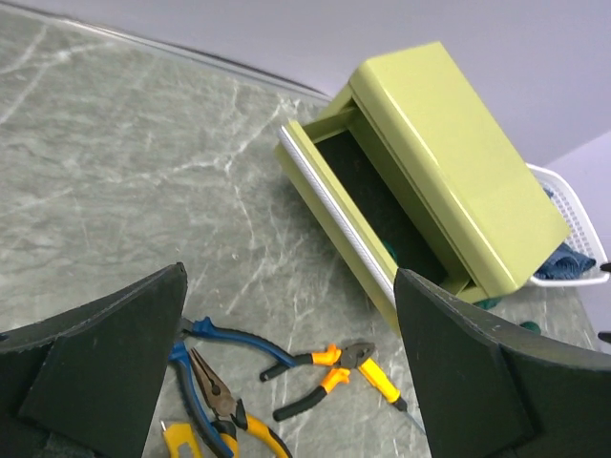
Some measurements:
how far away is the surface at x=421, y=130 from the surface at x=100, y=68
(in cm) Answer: 37.3 centimetres
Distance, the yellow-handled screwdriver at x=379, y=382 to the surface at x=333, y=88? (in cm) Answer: 47.3 centimetres
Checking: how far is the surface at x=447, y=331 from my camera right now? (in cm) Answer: 9.6 centimetres
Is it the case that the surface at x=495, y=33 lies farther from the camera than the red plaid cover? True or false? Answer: I can't answer that: there isn't a red plaid cover in the photo.
